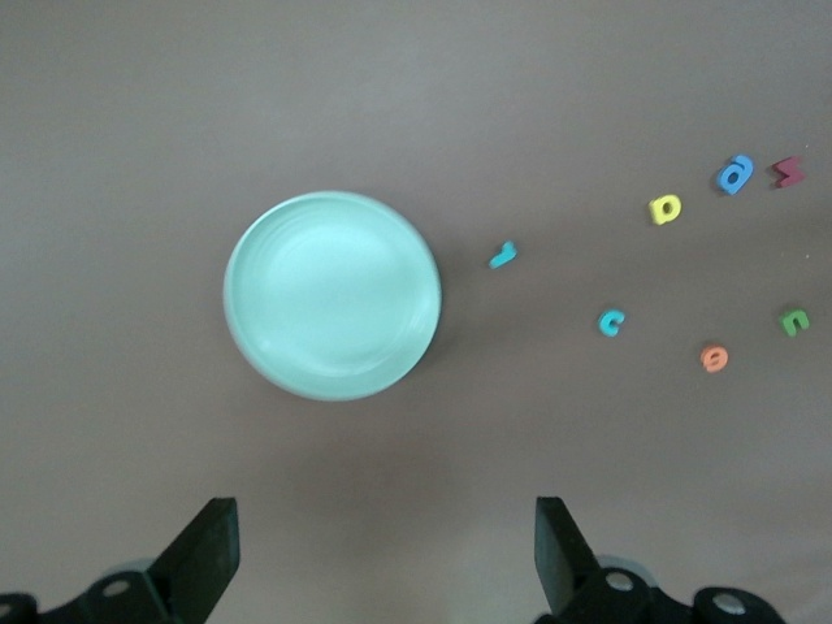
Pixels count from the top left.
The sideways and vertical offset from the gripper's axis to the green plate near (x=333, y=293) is 7 centimetres to the left and 6 centimetres up.
